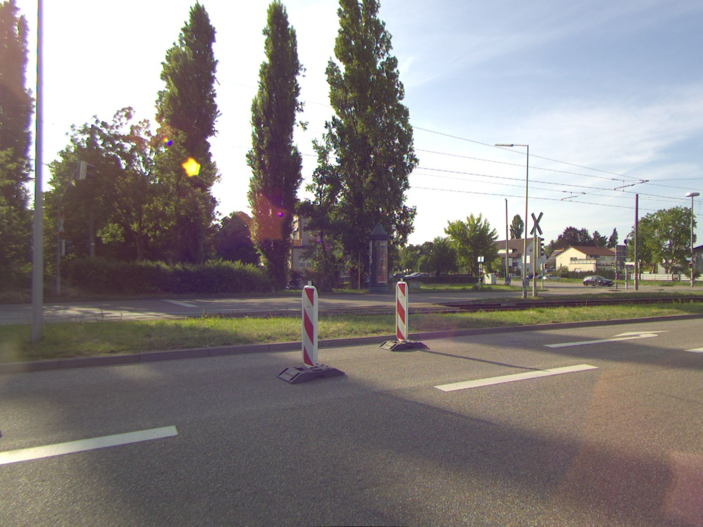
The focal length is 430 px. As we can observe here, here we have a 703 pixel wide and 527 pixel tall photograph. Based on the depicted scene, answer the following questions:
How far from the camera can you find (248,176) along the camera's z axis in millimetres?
43417

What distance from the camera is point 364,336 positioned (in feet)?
27.7

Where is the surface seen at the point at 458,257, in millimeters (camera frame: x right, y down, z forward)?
(16869, -897, 67551)

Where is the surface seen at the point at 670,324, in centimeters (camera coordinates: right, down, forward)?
(838, 154, 1114)

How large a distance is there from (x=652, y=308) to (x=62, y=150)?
2889 centimetres

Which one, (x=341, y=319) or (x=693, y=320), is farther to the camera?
(x=693, y=320)

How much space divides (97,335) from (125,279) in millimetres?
19612

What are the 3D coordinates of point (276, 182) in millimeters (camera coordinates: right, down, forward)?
(-7237, -7507, 42007)

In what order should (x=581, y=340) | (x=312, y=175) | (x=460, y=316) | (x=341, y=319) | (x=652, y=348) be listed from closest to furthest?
(x=652, y=348) → (x=581, y=340) → (x=341, y=319) → (x=460, y=316) → (x=312, y=175)

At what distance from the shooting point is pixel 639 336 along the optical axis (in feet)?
29.6

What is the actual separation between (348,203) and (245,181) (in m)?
10.1

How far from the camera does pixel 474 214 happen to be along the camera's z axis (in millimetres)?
65222

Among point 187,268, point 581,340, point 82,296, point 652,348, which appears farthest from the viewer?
point 187,268

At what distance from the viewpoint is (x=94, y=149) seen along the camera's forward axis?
22.6 metres

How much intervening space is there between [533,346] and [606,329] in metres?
3.43

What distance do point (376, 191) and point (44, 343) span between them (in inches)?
1315

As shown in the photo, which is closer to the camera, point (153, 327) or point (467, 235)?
point (153, 327)

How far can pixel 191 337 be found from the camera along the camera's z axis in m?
7.52

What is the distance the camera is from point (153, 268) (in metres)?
26.0

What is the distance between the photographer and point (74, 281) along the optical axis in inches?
947

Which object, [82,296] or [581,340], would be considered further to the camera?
[82,296]

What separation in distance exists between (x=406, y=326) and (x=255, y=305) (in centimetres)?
975

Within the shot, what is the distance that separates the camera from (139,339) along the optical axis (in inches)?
285
